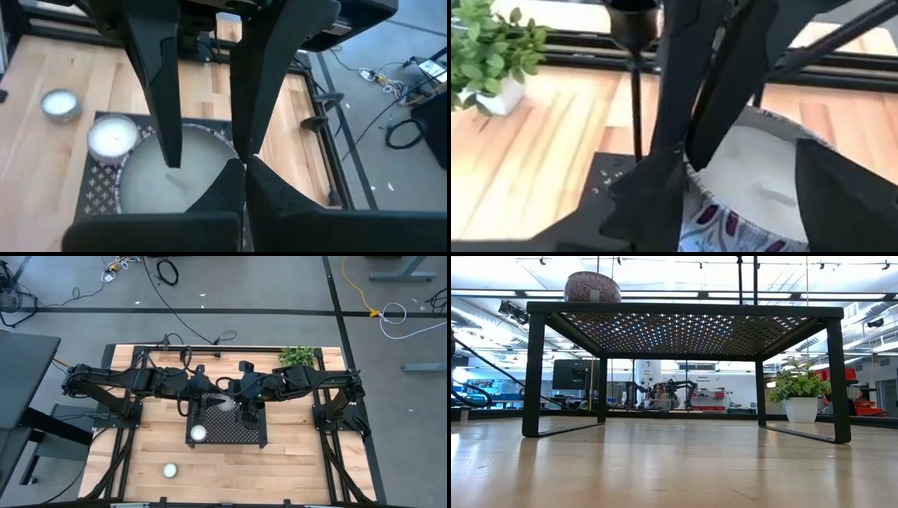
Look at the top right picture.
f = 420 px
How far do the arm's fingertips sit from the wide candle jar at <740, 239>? 20 mm
